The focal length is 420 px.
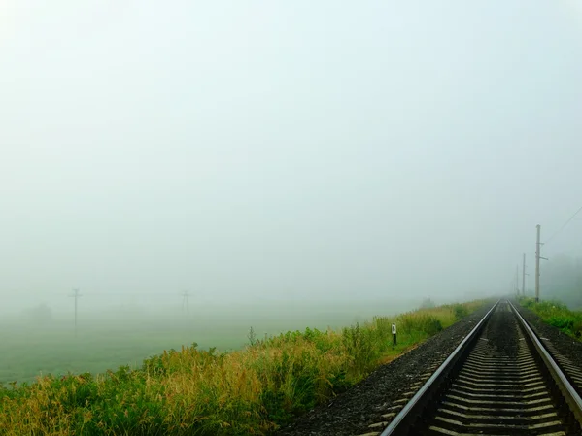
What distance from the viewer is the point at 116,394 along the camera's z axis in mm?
5999

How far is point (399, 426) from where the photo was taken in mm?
4488

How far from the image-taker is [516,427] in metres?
4.91

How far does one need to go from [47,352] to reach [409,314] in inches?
1376

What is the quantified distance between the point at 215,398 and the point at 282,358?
2435mm

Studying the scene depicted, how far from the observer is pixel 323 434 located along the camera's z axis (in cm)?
506

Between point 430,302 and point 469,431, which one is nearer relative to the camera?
point 469,431

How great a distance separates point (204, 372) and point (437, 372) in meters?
4.10

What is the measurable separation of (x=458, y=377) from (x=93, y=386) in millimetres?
6476

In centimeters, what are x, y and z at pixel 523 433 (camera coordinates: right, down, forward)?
(260, 242, 473)

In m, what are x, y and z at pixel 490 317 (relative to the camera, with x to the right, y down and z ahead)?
(13.29, 6.63, 28.21)

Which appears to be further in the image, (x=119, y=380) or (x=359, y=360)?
(x=359, y=360)

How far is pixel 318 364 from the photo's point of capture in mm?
7819

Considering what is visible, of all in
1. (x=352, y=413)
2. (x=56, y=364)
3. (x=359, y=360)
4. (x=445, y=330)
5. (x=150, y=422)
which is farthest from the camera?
(x=56, y=364)

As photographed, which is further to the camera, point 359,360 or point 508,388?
point 359,360

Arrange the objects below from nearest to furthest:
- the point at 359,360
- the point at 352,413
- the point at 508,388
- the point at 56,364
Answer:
the point at 352,413 < the point at 508,388 < the point at 359,360 < the point at 56,364

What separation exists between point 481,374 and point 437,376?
7.16 feet

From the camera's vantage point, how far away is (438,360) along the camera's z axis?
9.81 meters

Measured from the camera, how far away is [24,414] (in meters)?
5.51

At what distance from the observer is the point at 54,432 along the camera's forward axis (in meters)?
4.51

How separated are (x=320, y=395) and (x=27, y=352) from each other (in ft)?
151

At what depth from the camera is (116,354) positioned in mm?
36287

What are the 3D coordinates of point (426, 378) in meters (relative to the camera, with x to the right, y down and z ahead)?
(2.40, 2.85, 7.51)
